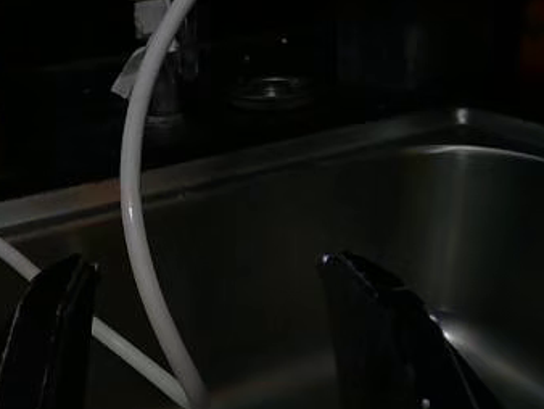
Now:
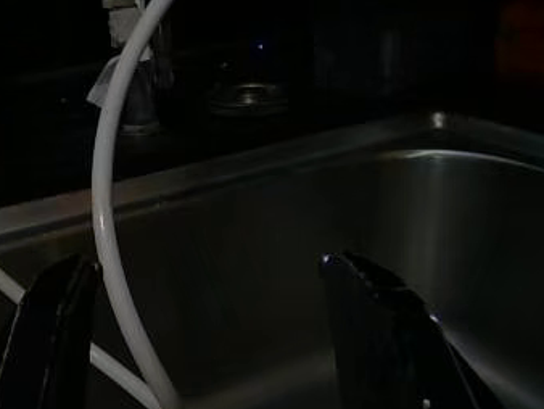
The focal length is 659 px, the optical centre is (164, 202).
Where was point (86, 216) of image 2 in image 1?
[110, 205]
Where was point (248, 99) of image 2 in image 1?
[271, 92]
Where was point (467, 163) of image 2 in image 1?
[491, 159]
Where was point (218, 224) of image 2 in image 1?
[240, 216]
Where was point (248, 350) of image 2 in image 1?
[268, 342]
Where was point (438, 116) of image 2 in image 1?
[462, 112]
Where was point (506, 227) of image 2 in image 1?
[530, 224]
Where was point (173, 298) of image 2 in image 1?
[194, 289]
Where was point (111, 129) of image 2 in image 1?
[140, 118]
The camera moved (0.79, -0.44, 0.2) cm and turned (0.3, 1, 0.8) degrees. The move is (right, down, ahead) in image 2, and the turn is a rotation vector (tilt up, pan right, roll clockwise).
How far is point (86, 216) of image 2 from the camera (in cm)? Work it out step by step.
Same point in image 1: (110, 205)
Lens distortion: small
Without the rotation = (110, 205) rotated by (-0.3, -1, -0.8) degrees = (98, 209)
Parallax in x = 98 − 86 = 12 px
Pixels from centre = 98 − 164 = -66 px
Depth = (focal length × move right − pixels from centre × move ahead) ÷ parallax = (659 × 0.79 − (-66) × 0.2) ÷ 12 = (520.61 − (-13.2)) ÷ 12 = 533.81 ÷ 12 = 44.5 cm
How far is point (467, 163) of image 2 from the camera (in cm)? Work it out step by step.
Same point in image 1: (491, 159)
Lens distortion: small
Without the rotation = (491, 159) rotated by (-0.3, -1, -0.8) degrees = (476, 158)
Parallax in x = 476 − 467 = 9 px, too small to triangulate
Depth by eye ≈ 50.6 cm
